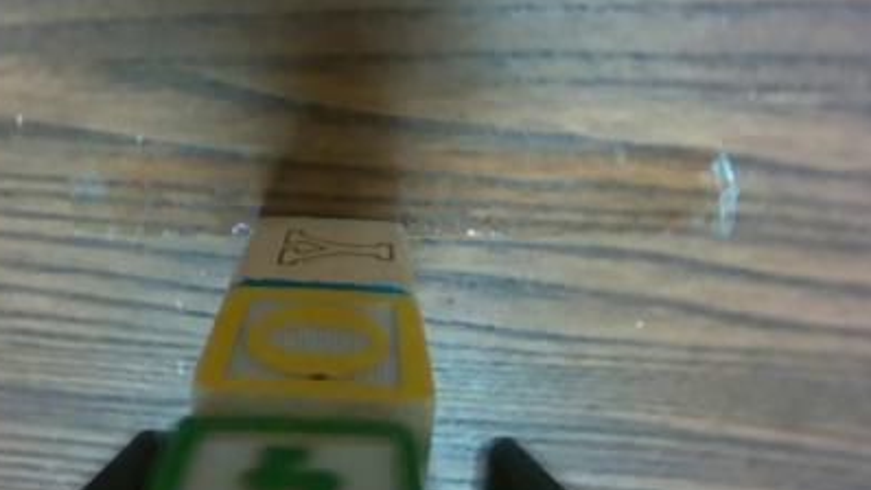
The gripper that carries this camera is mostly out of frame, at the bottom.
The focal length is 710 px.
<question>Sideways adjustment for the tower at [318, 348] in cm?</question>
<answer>Left 0.4 cm.</answer>
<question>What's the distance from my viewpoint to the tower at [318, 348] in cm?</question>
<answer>9.6 cm.</answer>
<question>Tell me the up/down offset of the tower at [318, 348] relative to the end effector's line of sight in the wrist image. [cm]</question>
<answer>Up 1.5 cm.</answer>
